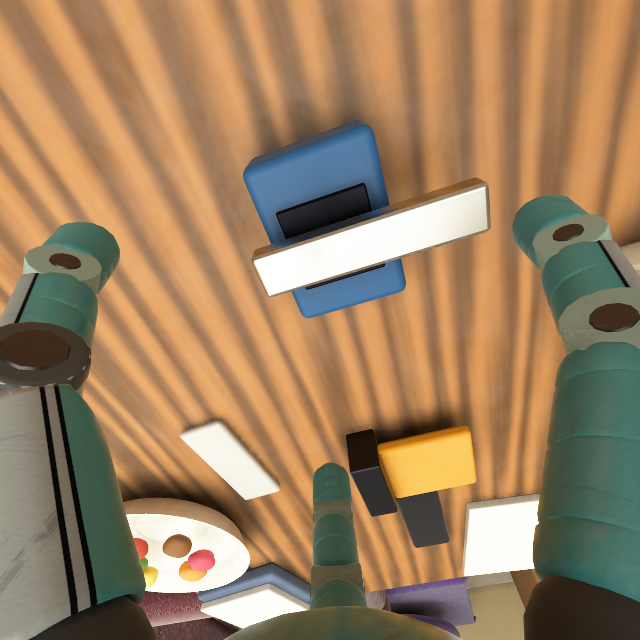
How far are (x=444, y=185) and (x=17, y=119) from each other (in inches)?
13.65

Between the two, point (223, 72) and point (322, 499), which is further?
point (223, 72)

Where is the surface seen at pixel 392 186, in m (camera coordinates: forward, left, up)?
(0.310, -0.063, 0.117)

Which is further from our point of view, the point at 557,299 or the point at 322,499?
the point at 322,499

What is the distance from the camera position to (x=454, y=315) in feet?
1.278

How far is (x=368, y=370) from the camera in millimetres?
431

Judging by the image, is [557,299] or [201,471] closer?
[557,299]

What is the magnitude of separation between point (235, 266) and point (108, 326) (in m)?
0.162

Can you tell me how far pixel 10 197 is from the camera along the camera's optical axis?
305mm

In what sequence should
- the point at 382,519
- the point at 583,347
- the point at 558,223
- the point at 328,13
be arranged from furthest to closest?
the point at 382,519, the point at 328,13, the point at 558,223, the point at 583,347

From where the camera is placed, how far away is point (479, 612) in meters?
2.474

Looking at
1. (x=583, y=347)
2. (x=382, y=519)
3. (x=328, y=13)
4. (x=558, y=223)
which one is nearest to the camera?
(x=583, y=347)

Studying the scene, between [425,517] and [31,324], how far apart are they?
26.70 inches

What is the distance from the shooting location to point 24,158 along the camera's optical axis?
0.288 meters

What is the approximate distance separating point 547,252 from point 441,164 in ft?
0.805

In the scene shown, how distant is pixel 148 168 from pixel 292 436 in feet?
1.210

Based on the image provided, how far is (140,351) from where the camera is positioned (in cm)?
40.4

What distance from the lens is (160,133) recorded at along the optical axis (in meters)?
0.281

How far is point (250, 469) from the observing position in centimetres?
51.8

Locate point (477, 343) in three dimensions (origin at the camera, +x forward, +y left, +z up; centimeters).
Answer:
(41.3, -18.4, -2.7)

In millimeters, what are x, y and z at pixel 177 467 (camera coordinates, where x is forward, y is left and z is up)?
(530, 213, -221)

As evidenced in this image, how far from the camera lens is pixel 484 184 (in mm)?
231

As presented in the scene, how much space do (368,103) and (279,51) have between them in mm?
74
